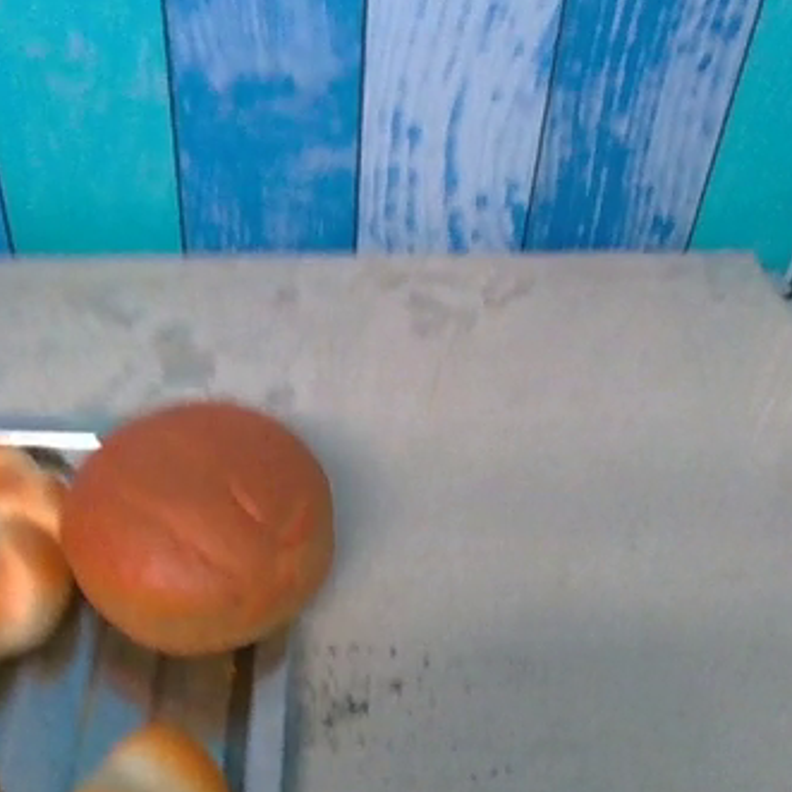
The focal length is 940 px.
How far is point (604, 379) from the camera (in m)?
0.437
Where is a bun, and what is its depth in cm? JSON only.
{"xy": [197, 520], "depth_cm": 29.2}
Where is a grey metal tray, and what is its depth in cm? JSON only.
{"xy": [53, 709], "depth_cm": 30.3}
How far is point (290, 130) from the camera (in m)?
0.481
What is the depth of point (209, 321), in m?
0.463
